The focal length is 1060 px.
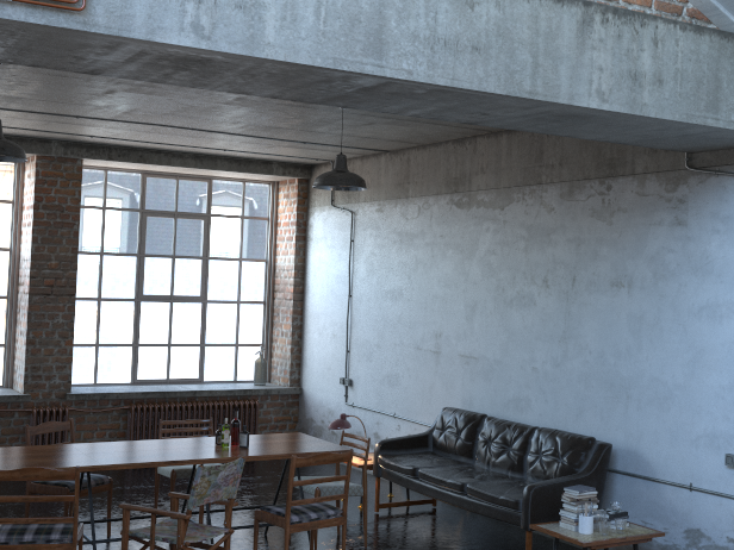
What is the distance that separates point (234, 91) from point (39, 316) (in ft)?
24.7

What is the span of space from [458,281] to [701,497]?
3.90 meters

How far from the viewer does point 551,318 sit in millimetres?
9857

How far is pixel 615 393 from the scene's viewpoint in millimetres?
9038

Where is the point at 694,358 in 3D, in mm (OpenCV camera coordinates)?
(2586, 666, 8242)

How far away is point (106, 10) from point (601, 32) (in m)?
3.05

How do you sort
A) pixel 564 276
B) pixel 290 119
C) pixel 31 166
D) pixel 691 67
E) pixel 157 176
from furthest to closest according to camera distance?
1. pixel 157 176
2. pixel 31 166
3. pixel 290 119
4. pixel 564 276
5. pixel 691 67

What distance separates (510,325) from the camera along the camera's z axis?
10414 mm

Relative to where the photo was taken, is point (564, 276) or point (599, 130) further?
point (564, 276)

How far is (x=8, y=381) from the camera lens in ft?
44.5

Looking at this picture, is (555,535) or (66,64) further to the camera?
(555,535)

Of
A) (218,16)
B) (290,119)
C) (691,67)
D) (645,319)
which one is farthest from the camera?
(290,119)

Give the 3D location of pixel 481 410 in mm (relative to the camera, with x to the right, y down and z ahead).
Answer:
(1178, 1379, 10810)

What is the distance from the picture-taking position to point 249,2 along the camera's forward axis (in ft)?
17.5

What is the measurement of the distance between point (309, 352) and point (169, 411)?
199 centimetres

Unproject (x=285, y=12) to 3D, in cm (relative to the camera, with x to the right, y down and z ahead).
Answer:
(-42, -136, 544)

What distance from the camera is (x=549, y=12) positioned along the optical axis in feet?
20.5

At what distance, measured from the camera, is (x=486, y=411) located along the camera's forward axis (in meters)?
10.7

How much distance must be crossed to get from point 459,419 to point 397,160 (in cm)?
350

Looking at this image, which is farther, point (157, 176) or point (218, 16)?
point (157, 176)

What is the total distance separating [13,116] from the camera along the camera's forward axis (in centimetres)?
1115

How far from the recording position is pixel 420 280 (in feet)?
39.3

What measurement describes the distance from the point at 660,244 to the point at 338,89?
11.9 feet
